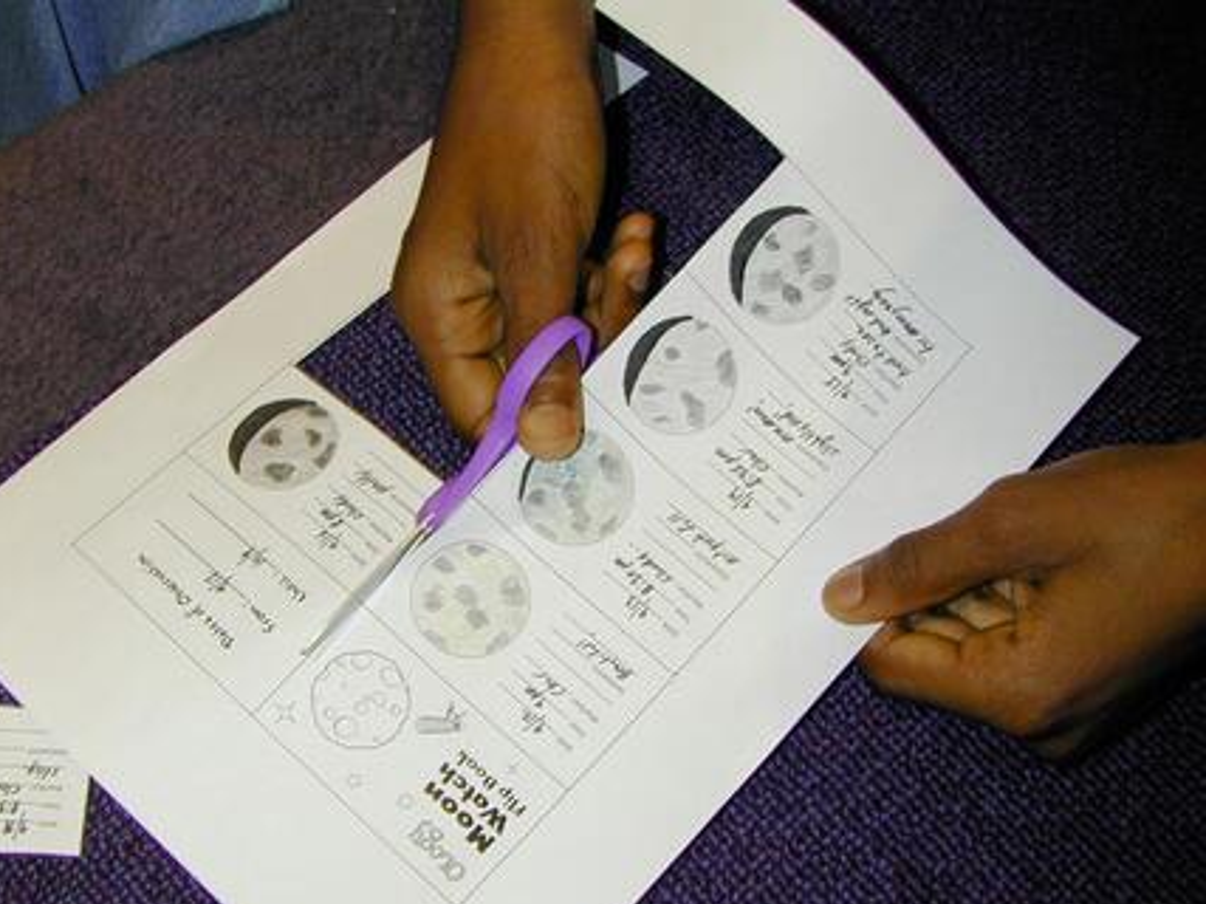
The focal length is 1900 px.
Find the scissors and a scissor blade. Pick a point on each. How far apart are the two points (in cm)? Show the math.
Scissors: pixel (475, 461), depth ~ 52.1 cm
Scissor blade: pixel (368, 586), depth ~ 52.5 cm
Gap across the image ~ 4.5 cm
Depth gap = 52.5 - 52.1 = 0.4 cm
Distance = sqrt(gap across the image**2 + depth gap**2) = sqrt(4.5**2 + 0.4**2) = 4.5 cm
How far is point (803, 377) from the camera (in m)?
0.536
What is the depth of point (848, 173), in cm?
54.2
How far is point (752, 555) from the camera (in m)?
0.524
